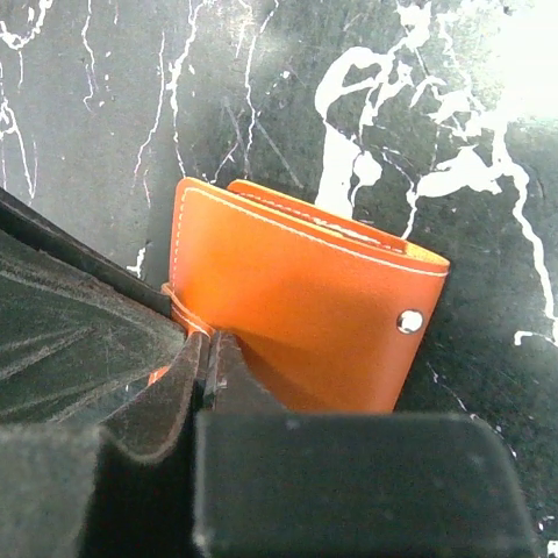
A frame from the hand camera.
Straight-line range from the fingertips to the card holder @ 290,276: 0.033 meters.
